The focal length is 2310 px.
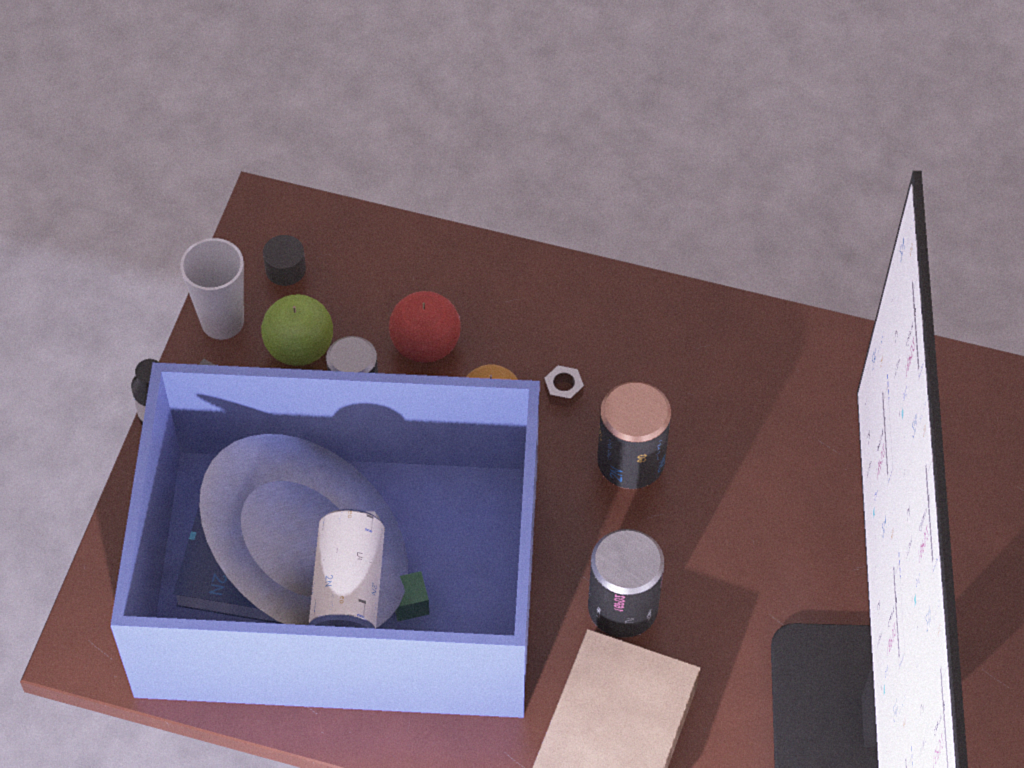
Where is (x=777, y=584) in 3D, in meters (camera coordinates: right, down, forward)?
(0.281, 0.212, 2.443)

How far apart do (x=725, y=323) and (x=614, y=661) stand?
0.47 meters

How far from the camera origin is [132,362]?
3.34m

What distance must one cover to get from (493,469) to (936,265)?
1.17m

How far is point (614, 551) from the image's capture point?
233.9 cm

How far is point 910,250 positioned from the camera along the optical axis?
2.07 m

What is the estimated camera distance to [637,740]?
229.6 cm

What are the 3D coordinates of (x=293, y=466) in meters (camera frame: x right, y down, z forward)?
(-0.229, 0.086, 2.416)

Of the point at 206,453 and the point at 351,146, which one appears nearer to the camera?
the point at 206,453

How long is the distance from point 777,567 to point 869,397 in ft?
0.82

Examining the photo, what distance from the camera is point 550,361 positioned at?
101.89 inches

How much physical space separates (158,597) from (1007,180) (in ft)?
5.45

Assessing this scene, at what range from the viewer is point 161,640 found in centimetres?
225.0

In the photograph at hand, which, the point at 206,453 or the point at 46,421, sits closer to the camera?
the point at 206,453

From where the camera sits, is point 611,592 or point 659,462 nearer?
point 611,592

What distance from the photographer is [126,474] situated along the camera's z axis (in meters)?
2.51

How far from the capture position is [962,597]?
7.991 feet
